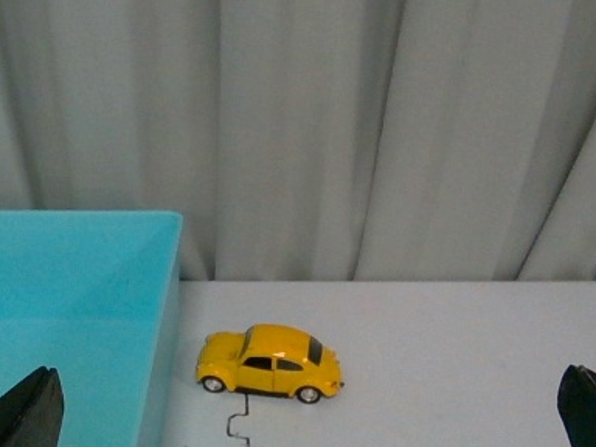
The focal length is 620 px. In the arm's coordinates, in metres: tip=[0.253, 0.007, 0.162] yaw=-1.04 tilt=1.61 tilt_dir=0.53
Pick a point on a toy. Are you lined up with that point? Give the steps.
Toy: pixel (272, 360)
Where the gripper would land if lowered straight down: below the image
Offset right in the image ≈ 0.014 m
Offset up in the image ≈ 0.264 m
Image right, in the arm's axes = (cos(yaw), sin(yaw)) = (cos(-1.04), sin(-1.04)) = (0.506, -0.862)
Image up, in the arm's axes = (-sin(yaw), cos(yaw)) = (0.862, 0.506)
Move = offset right × image right + offset up × image up = 0.014 × (0.506, -0.862) + 0.264 × (0.862, 0.506) = (0.235, 0.122) m
Target = tip + move = (0.253, 0.007) + (0.235, 0.122) = (0.488, 0.129) m
Length of the move = √(0.235² + 0.122²) = 0.265 m
Lined up (within 0.02 m)? 0.265 ≥ 0.02, so no
